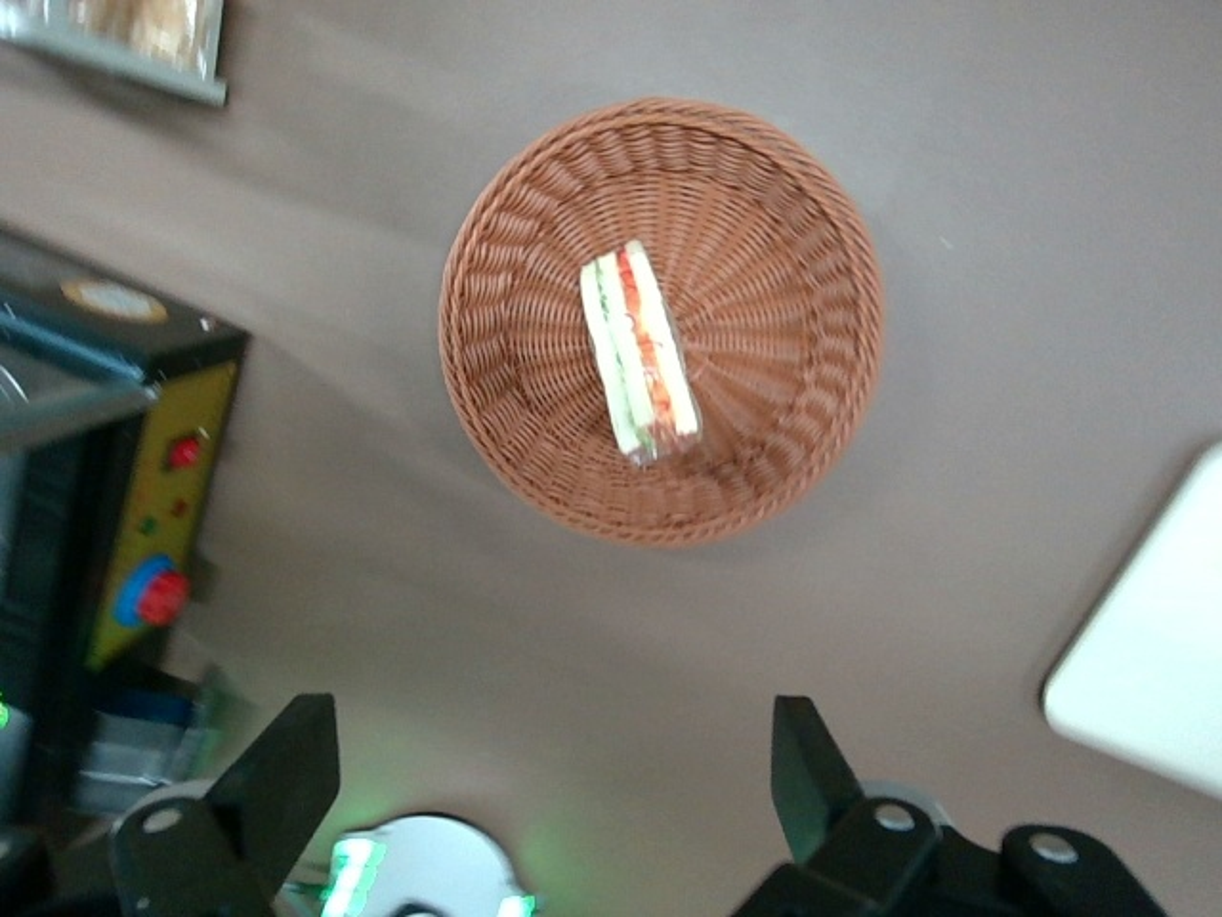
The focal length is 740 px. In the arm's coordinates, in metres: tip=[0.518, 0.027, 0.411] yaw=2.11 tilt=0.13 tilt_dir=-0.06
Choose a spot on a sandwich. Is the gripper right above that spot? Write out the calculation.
Sandwich: at (638, 354)
Going straight down, the gripper lands at: (629, 422)
Error right in the picture ≈ 0.005 m
Error up in the picture ≈ 0.037 m
Picture right, in the arm's axes = (cos(yaw), sin(yaw)) = (cos(2.11), sin(2.11)) = (-0.513, 0.858)
Picture up, in the arm's axes = (-sin(yaw), cos(yaw)) = (-0.858, -0.513)
Move = error right × picture right + error up × picture up = 0.005 × (-0.513, 0.858) + 0.037 × (-0.858, -0.513) = (-0.034, -0.015) m
Goal = tip + move = (0.518, 0.027) + (-0.034, -0.015) = (0.484, 0.012) m
Length of the move = √((-0.034)² + (-0.015)²) = 0.037 m
Lined up (within 0.02 m)? 0.037 ≥ 0.02, so no
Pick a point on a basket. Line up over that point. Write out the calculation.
Basket: at (764, 413)
Going straight down, the gripper lands at: (629, 422)
Error right in the picture ≈ 0.094 m
Error up in the picture ≈ -0.017 m
Picture right, in the arm's axes = (cos(yaw), sin(yaw)) = (cos(2.11), sin(2.11)) = (-0.513, 0.858)
Picture up, in the arm's axes = (-sin(yaw), cos(yaw)) = (-0.858, -0.513)
Move = error right × picture right + error up × picture up = 0.094 × (-0.513, 0.858) + (-0.017) × (-0.858, -0.513) = (-0.034, 0.089) m
Goal = tip + move = (0.518, 0.027) + (-0.034, 0.089) = (0.484, 0.116) m
Length of the move = √((-0.034)² + 0.089²) = 0.095 m
Lined up already (within 0.02 m)? 0.095 ≥ 0.02, so no
